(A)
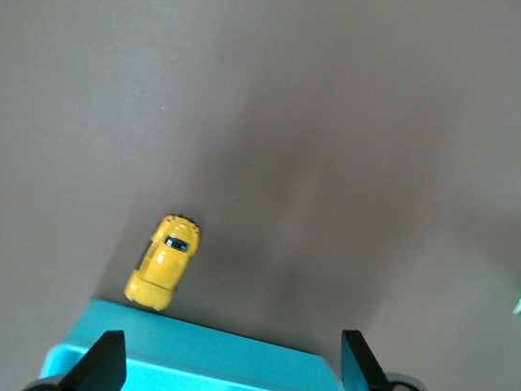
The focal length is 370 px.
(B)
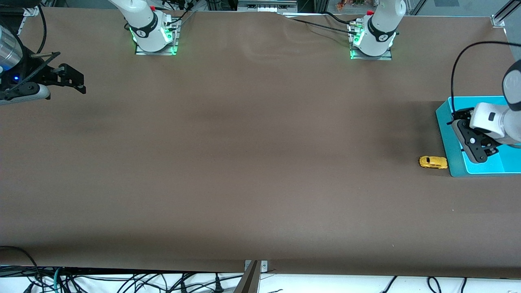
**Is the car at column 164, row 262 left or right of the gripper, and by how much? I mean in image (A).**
85mm to the left

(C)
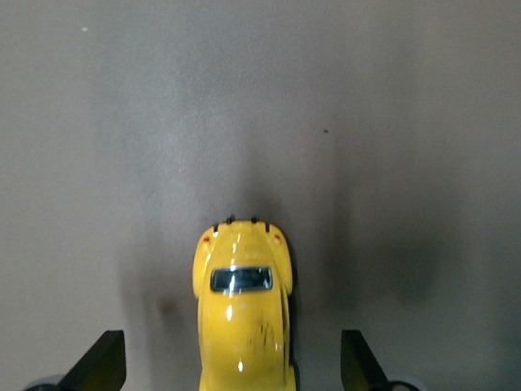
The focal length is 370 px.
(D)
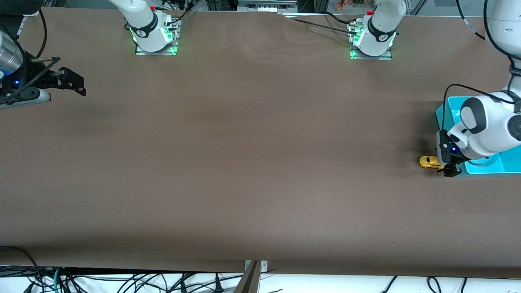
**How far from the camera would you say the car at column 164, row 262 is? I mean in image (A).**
376mm

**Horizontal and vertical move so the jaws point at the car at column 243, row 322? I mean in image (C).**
5mm to the right, then 13mm up

